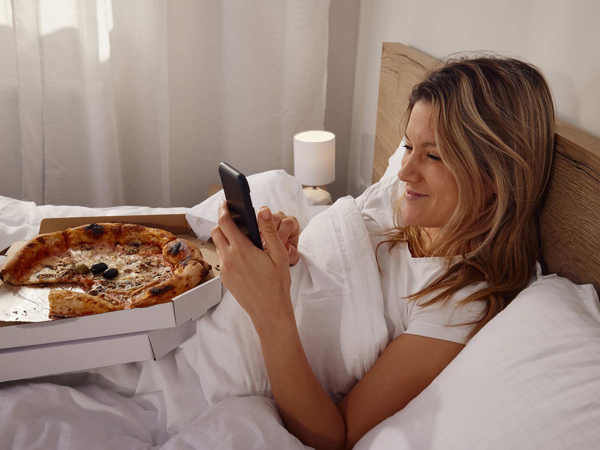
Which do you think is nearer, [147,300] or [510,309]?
[510,309]

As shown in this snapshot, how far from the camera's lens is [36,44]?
82.6 inches

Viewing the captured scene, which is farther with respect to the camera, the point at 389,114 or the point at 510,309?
the point at 389,114

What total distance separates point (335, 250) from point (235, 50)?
157 centimetres

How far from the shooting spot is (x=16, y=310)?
35.5 inches

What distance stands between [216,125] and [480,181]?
5.97 feet

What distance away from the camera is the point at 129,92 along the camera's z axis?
7.73ft

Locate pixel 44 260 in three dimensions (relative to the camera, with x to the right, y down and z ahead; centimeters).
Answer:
(-54, 8, 104)

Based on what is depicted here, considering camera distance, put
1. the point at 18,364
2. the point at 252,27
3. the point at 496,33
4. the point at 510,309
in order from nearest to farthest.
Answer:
the point at 510,309
the point at 18,364
the point at 496,33
the point at 252,27

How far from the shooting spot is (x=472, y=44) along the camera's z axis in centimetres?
127

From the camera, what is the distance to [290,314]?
857 mm

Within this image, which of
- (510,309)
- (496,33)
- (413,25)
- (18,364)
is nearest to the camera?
(510,309)

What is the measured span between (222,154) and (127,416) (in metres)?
1.77

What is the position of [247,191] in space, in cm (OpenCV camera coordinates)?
(-8, -5, 77)

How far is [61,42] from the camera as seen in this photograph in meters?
2.11

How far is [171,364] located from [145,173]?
165cm

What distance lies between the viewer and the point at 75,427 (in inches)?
32.5

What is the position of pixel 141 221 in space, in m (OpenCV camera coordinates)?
(-0.39, -0.01, 1.22)

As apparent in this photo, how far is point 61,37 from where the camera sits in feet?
6.90

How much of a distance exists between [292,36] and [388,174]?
1.13 meters

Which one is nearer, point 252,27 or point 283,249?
point 283,249

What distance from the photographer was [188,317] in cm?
93

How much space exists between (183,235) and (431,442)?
0.79 metres
